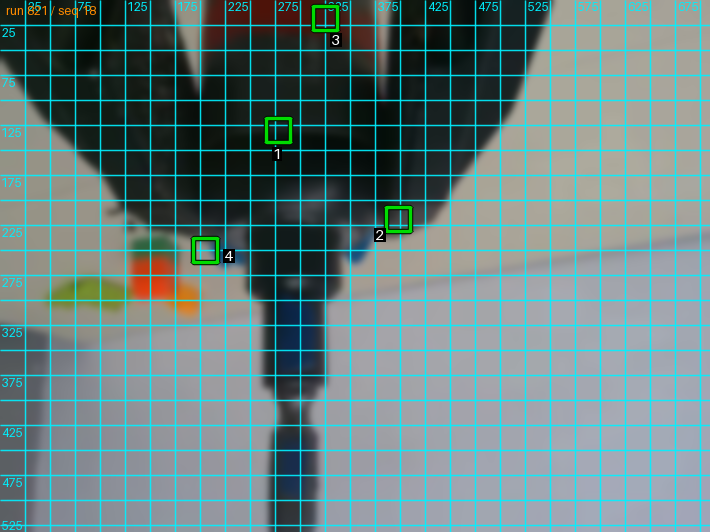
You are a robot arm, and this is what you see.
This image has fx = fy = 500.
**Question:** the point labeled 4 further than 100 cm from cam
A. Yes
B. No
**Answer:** B

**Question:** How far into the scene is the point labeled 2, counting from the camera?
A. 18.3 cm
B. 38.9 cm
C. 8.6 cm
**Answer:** C

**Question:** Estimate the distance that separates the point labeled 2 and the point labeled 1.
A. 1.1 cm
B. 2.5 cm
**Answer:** B

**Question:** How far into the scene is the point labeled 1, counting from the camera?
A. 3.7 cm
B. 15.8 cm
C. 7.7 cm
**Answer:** C

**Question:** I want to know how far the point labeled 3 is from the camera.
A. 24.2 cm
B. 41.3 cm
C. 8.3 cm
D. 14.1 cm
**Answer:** C

